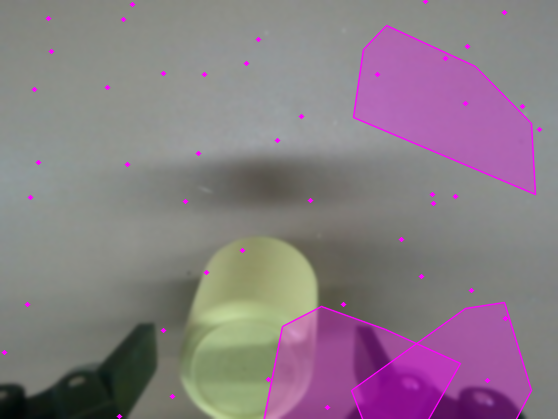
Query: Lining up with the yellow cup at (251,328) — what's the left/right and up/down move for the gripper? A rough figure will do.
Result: 1 millimeter to the left, 17 millimeters up
